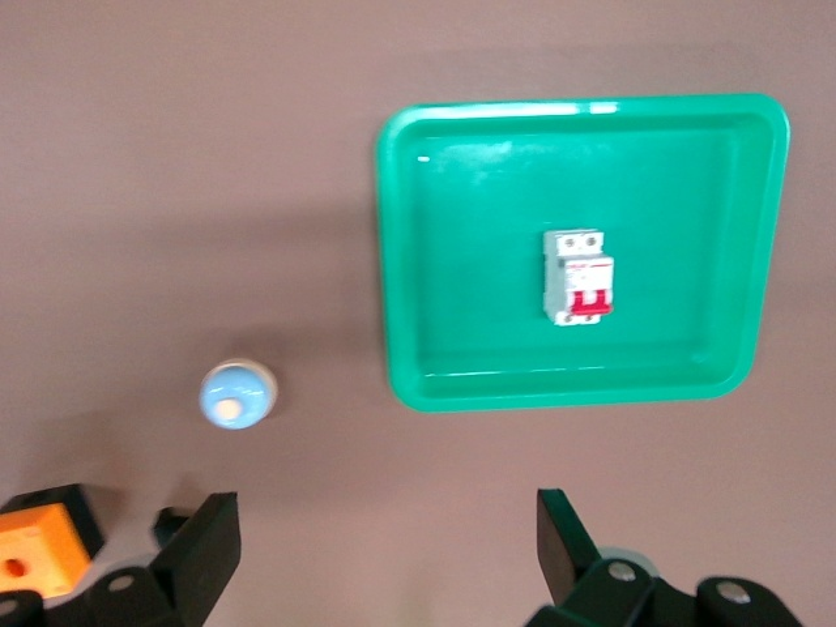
For my lab report, what is the width of the green tray? Approx. 335 millimeters
I want to know how far the circuit breaker at (579, 268) is from the green tray at (677, 175). Approx. 137 millimeters
Camera-to-green tray range? Approx. 435 millimeters
